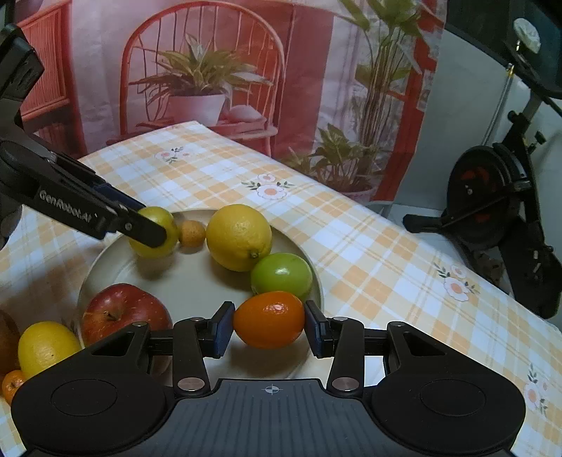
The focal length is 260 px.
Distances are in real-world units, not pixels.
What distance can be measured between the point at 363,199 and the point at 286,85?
1.602 ft

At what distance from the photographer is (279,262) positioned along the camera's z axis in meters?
0.191

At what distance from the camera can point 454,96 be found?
873mm

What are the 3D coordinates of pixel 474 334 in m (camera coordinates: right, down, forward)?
(0.213, 0.091, 0.197)

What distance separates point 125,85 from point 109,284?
0.549m

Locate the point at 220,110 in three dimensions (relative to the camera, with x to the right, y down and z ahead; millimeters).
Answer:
(-121, -341, 591)

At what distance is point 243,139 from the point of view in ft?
2.176

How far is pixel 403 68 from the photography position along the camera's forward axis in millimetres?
569

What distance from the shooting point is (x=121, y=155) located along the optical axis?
412mm

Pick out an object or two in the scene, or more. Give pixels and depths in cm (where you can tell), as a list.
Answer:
- red apple (124,310): 13.1 cm
- small orange fruit (12,383)
- checked tablecloth (368,246): 28.5 cm
- large lemon (239,237): 20.1 cm
- printed curtain (217,70): 51.7 cm
- green fruit (281,274): 18.6 cm

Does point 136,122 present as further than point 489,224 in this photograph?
No

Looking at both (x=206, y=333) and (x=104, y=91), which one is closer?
(x=206, y=333)

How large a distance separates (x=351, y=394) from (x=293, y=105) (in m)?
0.708

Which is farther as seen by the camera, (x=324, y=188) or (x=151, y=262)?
(x=324, y=188)

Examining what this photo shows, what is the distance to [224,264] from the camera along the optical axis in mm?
212

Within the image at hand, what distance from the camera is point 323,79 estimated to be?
585mm

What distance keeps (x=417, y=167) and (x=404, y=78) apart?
26.37 inches

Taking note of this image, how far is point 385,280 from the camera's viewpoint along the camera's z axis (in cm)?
24.8
